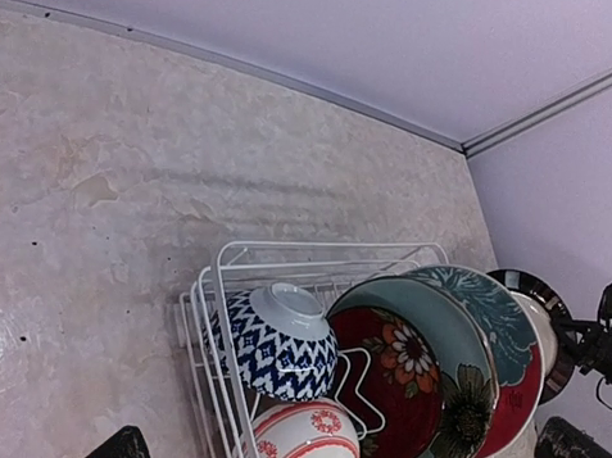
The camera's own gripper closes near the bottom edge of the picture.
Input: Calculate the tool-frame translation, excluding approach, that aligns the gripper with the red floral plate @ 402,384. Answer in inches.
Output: Move the gripper 2.3 inches to the right and 8.2 inches down.
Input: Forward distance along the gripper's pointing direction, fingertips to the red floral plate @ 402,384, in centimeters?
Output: 22.4 centimeters.
